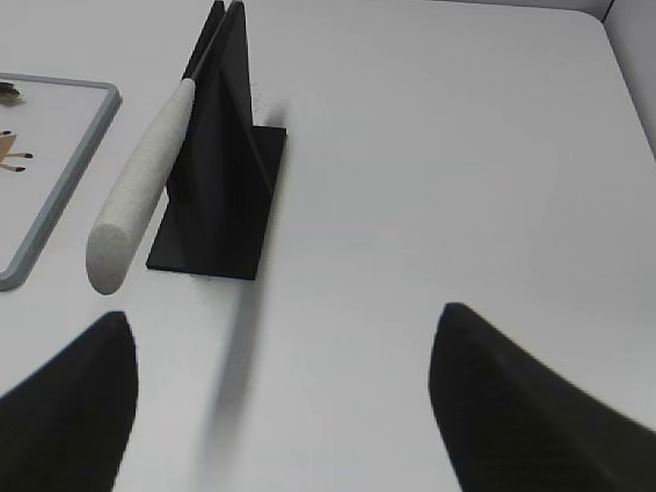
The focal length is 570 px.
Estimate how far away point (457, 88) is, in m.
0.530
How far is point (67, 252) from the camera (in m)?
0.410
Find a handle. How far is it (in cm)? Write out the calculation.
Location: (141, 183)
Edges: (119, 175), (161, 193)
Apparent span = sqrt((161 - 119)**2 + (193 - 175)**2) = 46 px
Physical span ~ 2.0 cm
Distance = focal length * physical span / apparent span = 570 * 2.0 / 46 = 24.8 cm
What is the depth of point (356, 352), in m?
0.359
